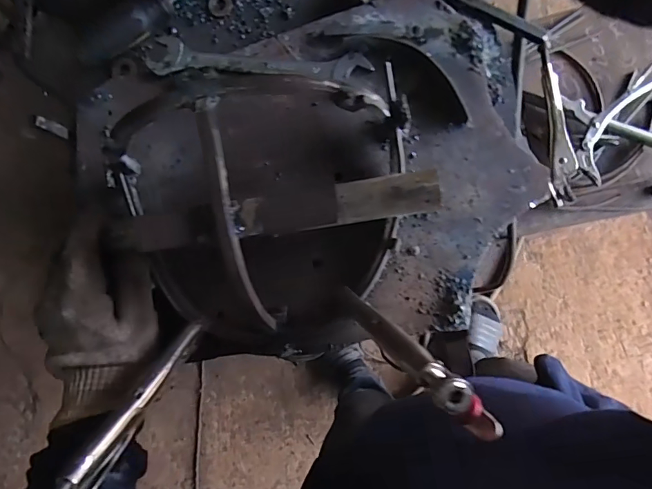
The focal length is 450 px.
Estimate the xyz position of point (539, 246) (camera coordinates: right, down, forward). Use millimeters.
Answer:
(548, 4, 1143)

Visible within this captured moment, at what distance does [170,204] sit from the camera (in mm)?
421

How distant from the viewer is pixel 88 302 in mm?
336

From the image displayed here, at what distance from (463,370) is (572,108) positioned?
436mm

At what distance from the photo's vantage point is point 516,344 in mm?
1139

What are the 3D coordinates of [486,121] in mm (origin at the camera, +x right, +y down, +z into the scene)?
(135, -103, 376)

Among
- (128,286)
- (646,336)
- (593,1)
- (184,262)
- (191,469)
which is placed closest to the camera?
(593,1)

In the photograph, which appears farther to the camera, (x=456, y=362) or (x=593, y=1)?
(x=456, y=362)

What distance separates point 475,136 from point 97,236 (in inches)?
12.70

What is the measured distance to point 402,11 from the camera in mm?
403

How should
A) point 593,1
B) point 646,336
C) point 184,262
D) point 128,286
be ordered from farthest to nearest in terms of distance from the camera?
point 646,336
point 184,262
point 128,286
point 593,1

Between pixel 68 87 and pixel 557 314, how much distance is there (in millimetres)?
1127

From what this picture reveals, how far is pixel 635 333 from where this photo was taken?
43.50 inches

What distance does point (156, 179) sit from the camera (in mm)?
418

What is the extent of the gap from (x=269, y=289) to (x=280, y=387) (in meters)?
0.894

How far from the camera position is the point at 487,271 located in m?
1.159

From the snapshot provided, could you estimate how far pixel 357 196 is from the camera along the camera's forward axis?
338 millimetres

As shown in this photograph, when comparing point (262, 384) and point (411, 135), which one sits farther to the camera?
point (262, 384)

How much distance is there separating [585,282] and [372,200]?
3.314 ft

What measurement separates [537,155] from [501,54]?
288mm

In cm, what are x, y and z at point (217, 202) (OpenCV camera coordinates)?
(-7.1, -2.7, 29.0)

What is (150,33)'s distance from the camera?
453mm

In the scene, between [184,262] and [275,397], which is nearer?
[184,262]
